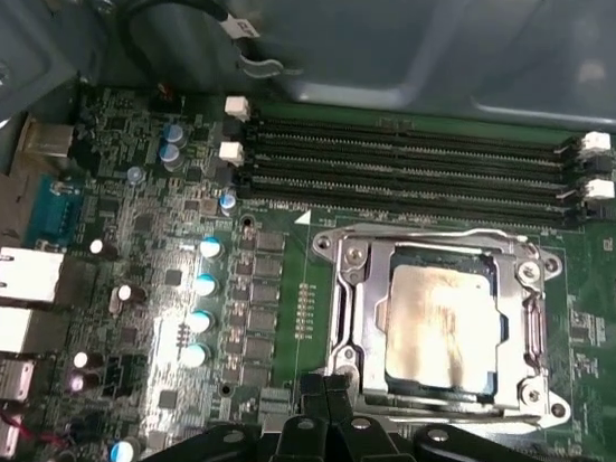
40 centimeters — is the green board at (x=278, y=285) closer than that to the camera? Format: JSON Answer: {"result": true}
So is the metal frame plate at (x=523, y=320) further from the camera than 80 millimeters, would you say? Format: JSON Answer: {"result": true}
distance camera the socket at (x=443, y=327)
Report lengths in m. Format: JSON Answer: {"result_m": 0.17}
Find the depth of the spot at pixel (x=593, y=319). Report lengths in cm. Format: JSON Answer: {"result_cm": 18}
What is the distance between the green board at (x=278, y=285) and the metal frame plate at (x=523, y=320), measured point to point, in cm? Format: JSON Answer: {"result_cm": 10}
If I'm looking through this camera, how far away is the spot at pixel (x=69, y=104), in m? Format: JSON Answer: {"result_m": 0.19}
